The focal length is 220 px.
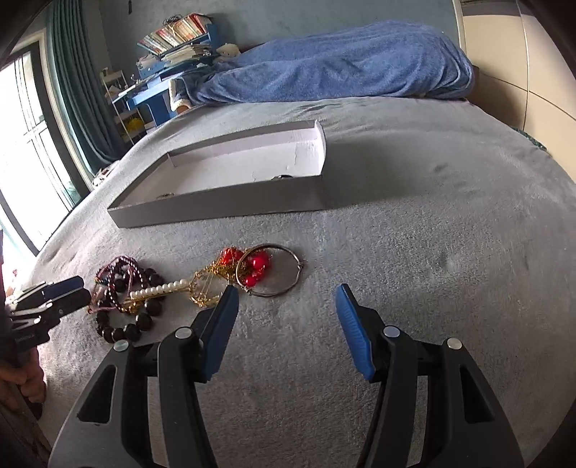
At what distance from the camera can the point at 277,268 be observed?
0.545 feet

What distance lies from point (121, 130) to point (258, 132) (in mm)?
2130

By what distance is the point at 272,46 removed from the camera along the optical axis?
2.782 feet

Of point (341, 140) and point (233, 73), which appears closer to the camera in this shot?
point (341, 140)

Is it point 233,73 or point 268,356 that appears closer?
point 268,356

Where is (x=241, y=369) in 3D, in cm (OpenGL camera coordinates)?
(-2.6, -7.9, -11.2)

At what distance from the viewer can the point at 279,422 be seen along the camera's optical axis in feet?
0.282

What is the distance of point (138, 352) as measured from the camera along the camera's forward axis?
0.211 feet

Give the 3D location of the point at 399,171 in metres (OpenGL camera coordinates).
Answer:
(0.139, 0.079, -0.236)

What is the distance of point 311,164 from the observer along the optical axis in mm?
272

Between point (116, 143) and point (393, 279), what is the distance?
2.347m

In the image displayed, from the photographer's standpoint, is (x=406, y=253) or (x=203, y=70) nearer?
(x=406, y=253)

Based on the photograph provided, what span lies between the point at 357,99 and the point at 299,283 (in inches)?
28.91

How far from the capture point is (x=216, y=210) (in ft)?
0.710

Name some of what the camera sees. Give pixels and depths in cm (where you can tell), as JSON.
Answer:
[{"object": "box", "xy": [223, 205], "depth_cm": 21.1}, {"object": "silver hoop", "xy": [284, 273]}]

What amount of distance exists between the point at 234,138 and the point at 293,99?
0.592 metres

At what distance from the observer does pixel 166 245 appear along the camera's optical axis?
21.2 cm

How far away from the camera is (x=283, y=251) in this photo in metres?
0.178
